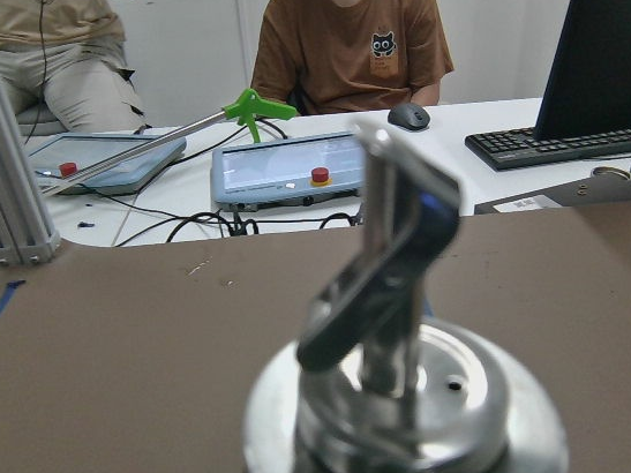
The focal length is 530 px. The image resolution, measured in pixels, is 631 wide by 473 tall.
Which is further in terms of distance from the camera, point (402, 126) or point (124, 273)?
point (402, 126)

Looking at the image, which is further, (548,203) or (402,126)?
(402,126)

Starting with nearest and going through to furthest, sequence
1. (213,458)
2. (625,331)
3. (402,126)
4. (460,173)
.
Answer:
(213,458) < (625,331) < (460,173) < (402,126)

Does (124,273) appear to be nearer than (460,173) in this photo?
Yes

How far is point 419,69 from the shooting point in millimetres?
1454

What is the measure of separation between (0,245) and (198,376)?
284mm

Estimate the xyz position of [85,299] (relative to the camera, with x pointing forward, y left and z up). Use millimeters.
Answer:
(520, 220, -61)

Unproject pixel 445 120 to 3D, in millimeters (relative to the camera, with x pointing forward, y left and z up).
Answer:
(1163, -286, 254)

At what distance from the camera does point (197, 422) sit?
38.6 cm

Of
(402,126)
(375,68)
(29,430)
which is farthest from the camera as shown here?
(375,68)

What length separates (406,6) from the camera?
4.557 ft

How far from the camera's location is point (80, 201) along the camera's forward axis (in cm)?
93.7

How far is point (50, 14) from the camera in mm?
1431

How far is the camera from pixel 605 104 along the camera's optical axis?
67.6 cm

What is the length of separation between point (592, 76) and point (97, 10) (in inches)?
52.99

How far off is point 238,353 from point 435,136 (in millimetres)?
777

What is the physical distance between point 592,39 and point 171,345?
574mm

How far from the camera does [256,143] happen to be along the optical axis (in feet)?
3.389

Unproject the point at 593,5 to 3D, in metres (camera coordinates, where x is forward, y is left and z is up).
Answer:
(0.590, -0.312, 0.260)

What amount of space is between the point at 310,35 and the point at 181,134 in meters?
0.610

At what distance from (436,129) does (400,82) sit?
1.327 ft

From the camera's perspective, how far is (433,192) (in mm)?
176

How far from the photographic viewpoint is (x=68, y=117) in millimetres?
1391
